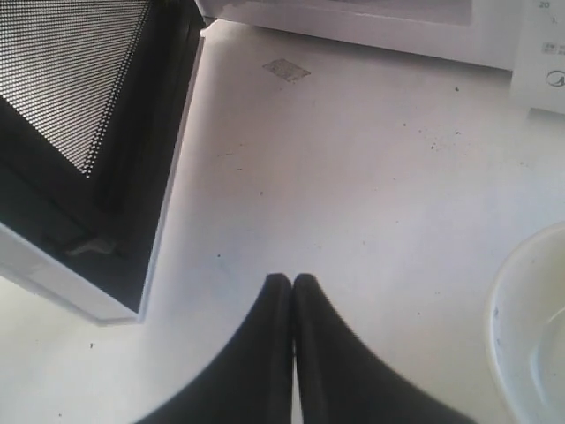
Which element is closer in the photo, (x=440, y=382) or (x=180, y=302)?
(x=440, y=382)

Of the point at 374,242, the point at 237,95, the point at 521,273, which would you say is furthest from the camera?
the point at 237,95

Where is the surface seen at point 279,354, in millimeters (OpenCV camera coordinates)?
(0, 29, 79)

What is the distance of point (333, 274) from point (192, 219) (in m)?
0.129

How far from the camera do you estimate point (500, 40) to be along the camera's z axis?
29.2 centimetres

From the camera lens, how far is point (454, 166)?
1.040 feet

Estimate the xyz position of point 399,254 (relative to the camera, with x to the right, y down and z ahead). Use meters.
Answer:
(0.078, 0.040, 0.287)

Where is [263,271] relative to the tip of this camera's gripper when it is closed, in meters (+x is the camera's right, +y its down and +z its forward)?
(-0.014, 0.021, 0.187)

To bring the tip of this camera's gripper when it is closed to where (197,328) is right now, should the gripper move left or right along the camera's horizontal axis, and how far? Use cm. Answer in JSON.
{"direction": "left", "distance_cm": 5.8}

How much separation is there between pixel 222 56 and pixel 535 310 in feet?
1.267

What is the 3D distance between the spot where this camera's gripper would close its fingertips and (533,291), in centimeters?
15.7

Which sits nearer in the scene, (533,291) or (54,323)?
(533,291)

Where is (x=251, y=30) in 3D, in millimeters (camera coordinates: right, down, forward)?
(-34, -187, 499)

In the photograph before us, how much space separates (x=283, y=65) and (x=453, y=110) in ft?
0.580

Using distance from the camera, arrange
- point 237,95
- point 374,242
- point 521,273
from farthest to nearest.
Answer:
point 237,95 → point 374,242 → point 521,273

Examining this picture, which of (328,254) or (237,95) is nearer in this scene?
(328,254)

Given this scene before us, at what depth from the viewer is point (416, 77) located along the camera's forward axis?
382mm

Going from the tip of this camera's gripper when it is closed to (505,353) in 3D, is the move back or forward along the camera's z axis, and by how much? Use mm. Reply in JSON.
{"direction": "forward", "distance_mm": 77}

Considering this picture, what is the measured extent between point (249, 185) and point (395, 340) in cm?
16.7

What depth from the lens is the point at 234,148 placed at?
39.1 centimetres

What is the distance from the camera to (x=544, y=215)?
0.277 m

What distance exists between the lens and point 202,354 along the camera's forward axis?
283 millimetres

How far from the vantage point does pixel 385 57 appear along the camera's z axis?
408mm

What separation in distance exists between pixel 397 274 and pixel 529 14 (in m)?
0.170

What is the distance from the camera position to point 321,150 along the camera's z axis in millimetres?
361

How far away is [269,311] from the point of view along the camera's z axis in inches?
3.70
